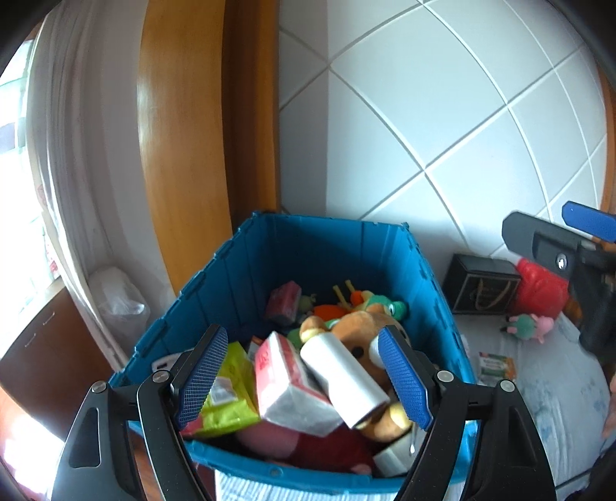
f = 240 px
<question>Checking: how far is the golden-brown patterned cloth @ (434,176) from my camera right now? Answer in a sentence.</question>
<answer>I can't see the golden-brown patterned cloth here.</answer>
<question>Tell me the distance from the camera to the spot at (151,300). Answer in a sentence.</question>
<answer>It's about 109.9 cm away.</answer>
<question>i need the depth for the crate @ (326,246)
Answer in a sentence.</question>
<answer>It's roughly 63.8 cm from the lens.</answer>
